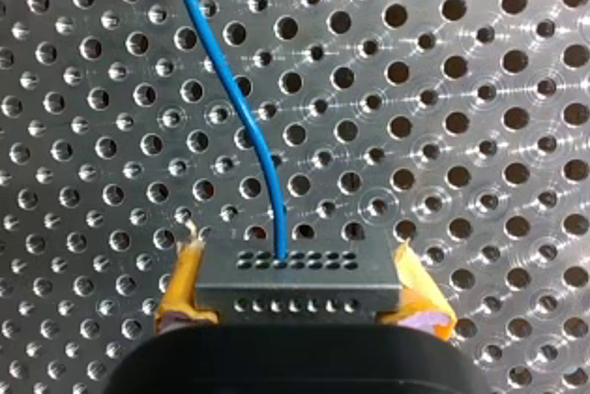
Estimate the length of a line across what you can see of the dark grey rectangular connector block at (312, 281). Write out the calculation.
Actual span ≈ 4.3 cm
Endpoints: (197, 281), (398, 281)
Span in pixels = 398 - 197 = 201 px
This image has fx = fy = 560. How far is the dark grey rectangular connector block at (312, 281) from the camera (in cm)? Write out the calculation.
Distance = focal length × actual span / span in pixels = 560 × 4.3 / 201 = 12.0 cm
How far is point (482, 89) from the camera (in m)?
0.21
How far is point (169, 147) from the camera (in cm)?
23.0
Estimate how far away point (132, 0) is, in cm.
22.2
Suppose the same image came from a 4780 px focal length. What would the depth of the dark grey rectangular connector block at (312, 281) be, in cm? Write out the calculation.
Distance = focal length × actual span / span in pixels = 4780 × 4.3 / 201 = 102.3 cm
